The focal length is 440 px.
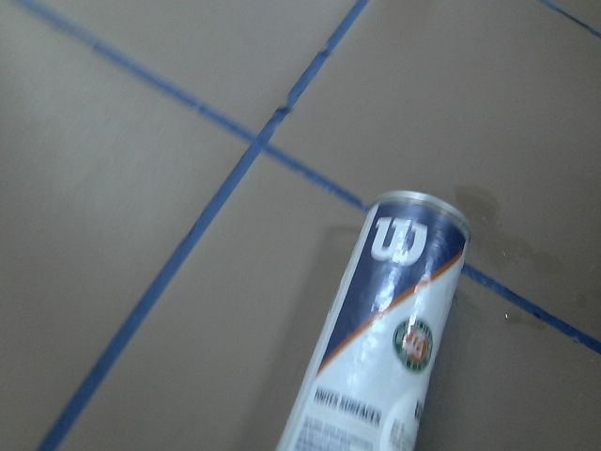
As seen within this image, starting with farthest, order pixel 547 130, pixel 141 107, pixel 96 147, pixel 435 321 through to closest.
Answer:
pixel 547 130
pixel 141 107
pixel 96 147
pixel 435 321

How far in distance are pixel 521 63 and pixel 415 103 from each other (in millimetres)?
156

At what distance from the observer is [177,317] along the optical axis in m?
0.303

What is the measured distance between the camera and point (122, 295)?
300 mm

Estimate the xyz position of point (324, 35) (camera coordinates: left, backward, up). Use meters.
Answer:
(-0.023, -0.433, 0.191)

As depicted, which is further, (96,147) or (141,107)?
(141,107)

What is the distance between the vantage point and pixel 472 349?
0.339 m

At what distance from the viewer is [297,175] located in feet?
1.203

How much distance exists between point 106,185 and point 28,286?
8.7 cm

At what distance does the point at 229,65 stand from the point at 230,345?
0.246 meters

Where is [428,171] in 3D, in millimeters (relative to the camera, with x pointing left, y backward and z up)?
(-116, -398, 51)

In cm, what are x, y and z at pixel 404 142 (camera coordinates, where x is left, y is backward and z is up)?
(-9.6, -40.4, 7.9)

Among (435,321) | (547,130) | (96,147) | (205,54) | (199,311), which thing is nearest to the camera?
(435,321)

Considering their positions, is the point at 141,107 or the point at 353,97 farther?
the point at 353,97

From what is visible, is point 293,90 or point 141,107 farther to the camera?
point 293,90

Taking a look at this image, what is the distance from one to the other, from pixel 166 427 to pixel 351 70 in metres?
0.342

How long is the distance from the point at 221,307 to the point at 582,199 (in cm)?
36.1

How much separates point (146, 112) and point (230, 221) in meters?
0.116

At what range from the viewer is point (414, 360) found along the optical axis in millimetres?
254

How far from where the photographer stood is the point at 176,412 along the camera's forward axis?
0.920 ft

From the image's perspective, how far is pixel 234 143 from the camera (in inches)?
14.36

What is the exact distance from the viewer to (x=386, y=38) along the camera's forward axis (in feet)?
1.478

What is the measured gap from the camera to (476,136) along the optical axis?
0.426m
